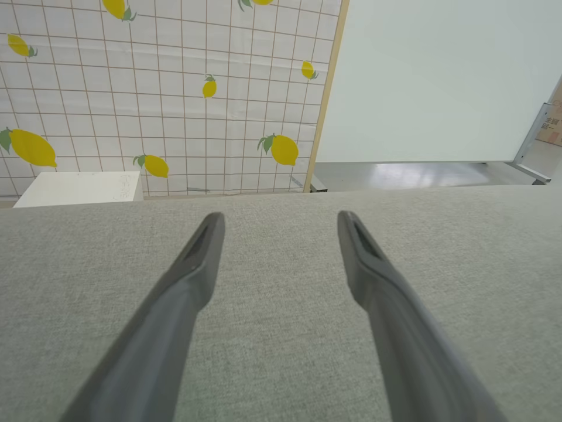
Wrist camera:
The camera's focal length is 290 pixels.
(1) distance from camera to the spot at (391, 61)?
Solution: 0.925 meters
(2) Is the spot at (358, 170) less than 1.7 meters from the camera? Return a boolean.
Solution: true
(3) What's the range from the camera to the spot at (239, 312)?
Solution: 0.154 meters
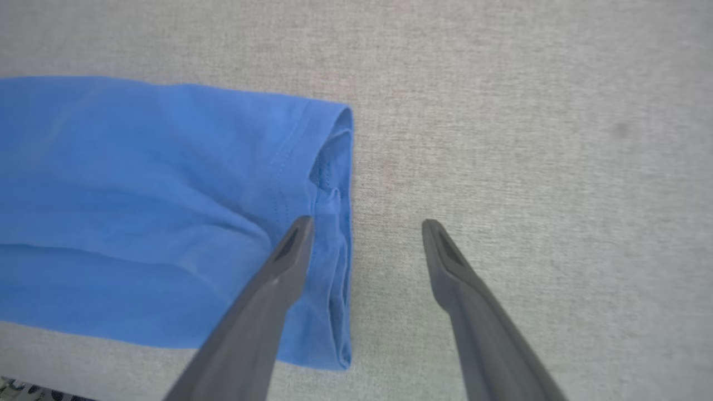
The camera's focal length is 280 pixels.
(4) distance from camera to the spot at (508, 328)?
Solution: 0.062 meters
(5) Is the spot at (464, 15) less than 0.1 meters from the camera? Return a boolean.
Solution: false
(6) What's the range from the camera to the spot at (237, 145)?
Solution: 0.125 meters
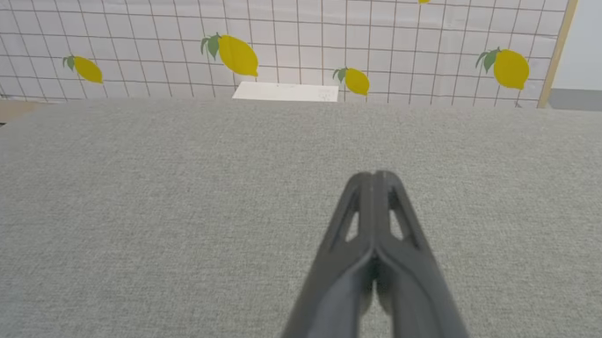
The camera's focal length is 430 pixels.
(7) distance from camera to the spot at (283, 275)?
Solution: 0.252 meters
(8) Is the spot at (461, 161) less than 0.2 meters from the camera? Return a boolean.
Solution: false
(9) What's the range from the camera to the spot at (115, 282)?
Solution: 0.259 meters
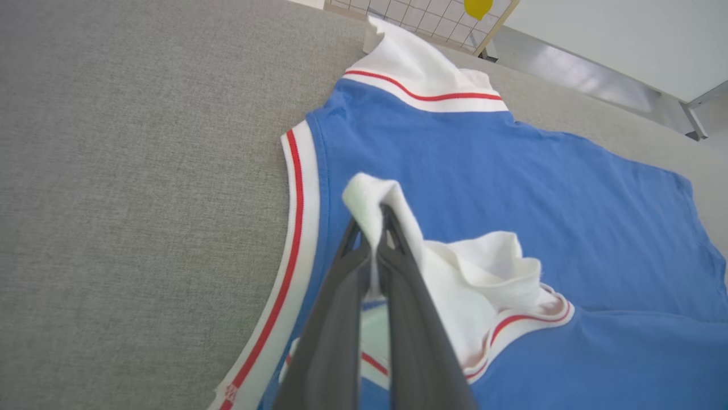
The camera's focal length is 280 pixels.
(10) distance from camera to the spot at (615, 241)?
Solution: 0.249 meters
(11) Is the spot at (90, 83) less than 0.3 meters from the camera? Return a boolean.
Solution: true
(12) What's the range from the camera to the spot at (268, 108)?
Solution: 0.205 meters
